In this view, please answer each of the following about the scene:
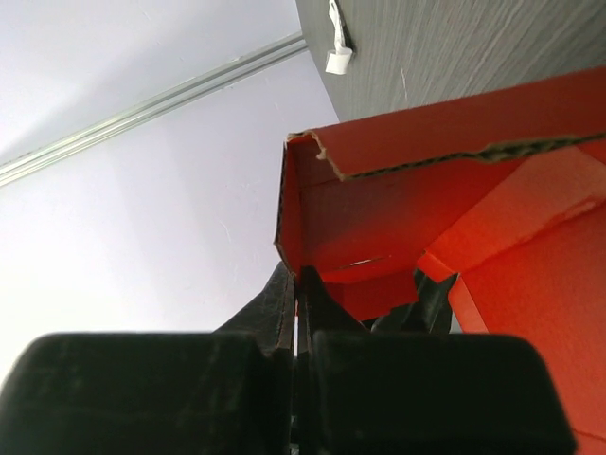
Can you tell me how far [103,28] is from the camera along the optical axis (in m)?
0.549

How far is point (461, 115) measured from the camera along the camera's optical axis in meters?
0.082

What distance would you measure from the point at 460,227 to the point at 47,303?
925 mm

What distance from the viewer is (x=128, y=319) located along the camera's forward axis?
78.8cm

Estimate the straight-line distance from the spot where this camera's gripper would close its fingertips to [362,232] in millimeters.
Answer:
31

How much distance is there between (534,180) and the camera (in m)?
0.125

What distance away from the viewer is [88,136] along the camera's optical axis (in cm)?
79.9

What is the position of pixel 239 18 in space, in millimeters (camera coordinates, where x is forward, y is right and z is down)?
(629, -112, -356)

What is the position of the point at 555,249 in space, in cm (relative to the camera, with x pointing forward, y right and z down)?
(13.8, 9.4, 0.9)

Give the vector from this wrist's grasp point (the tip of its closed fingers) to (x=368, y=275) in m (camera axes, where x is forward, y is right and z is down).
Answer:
(0.076, 0.042, 0.011)

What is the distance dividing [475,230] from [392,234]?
0.134 ft

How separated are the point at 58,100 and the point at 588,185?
812 millimetres

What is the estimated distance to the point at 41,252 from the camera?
82.4 cm

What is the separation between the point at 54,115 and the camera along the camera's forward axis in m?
0.718

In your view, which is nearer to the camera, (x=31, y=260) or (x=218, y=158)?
(x=218, y=158)

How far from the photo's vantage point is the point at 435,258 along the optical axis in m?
0.216

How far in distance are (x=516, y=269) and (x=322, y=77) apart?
590 millimetres

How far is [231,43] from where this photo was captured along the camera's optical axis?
68.7 centimetres

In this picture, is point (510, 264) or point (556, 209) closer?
point (556, 209)

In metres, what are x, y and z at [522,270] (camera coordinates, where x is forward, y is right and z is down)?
(0.159, 0.094, 0.019)

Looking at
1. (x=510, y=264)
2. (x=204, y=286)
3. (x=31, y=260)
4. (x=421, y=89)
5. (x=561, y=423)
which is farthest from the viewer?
(x=31, y=260)

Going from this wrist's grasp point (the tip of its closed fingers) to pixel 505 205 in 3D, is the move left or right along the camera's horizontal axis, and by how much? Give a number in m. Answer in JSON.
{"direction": "right", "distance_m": 0.082}

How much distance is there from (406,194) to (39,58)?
66.4cm

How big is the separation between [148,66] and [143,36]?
82 millimetres

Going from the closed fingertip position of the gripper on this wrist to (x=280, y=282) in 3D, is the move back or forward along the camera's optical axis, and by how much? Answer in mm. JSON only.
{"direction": "back", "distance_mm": 29}

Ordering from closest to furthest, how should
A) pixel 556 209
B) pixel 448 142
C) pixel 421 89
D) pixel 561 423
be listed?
1. pixel 561 423
2. pixel 448 142
3. pixel 556 209
4. pixel 421 89

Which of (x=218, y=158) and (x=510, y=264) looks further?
(x=218, y=158)
